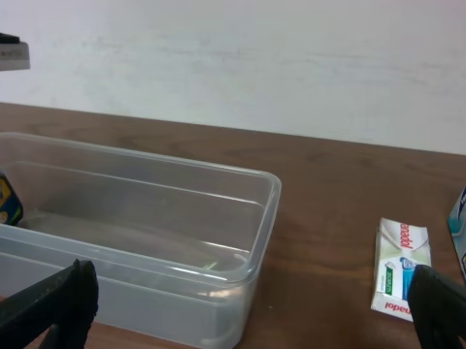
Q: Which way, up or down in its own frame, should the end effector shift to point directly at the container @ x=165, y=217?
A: Down
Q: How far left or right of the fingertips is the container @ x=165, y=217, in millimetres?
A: Left: 98mm
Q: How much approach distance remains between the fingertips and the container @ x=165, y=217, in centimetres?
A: About 22.4cm
